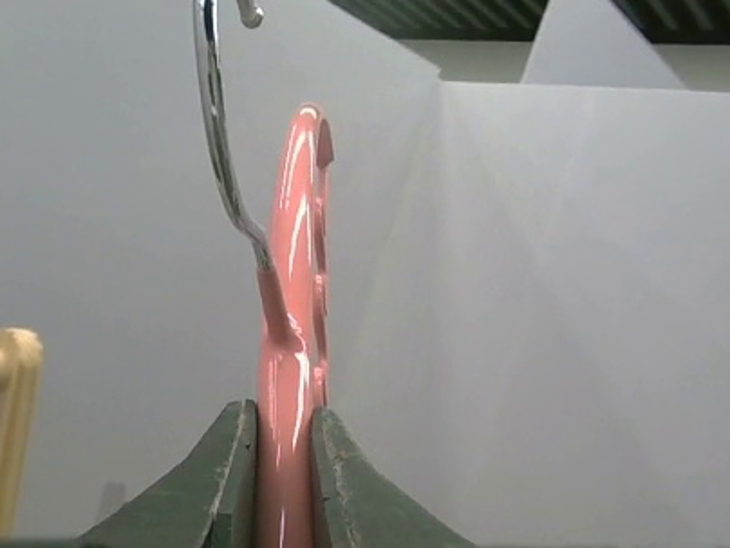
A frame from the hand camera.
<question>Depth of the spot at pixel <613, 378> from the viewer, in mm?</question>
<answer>825 millimeters</answer>
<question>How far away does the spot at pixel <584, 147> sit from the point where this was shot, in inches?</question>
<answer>35.7 inches</answer>
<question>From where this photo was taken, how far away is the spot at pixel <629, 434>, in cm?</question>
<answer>80.1 centimeters</answer>
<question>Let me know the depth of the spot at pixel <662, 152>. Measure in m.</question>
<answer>0.847 meters</answer>
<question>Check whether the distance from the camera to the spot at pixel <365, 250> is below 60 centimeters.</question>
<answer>no</answer>
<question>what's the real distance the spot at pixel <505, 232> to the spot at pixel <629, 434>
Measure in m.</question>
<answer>0.295 meters</answer>
